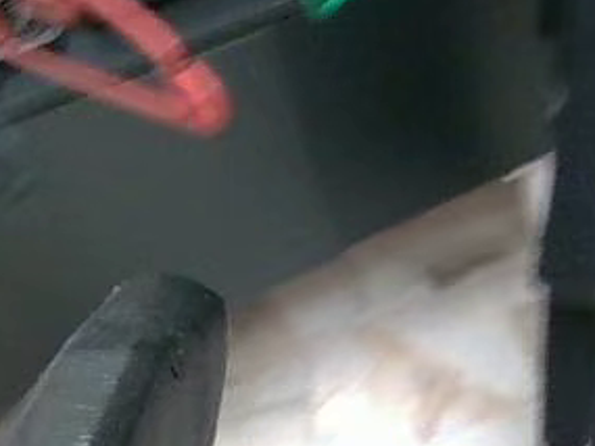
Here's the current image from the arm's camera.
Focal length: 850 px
When the spot at <566, 276> and the spot at <157, 413> are compared by camera distance, the farther is the spot at <566, 276>.
When the spot at <548, 444> and the spot at <445, 413> are compared by camera distance, the farther is the spot at <445, 413>.
When the spot at <216, 32> and the spot at <401, 422> are compared by camera distance, the farther is the spot at <401, 422>.
The spot at <445, 384> is at a depth of 1138 mm.
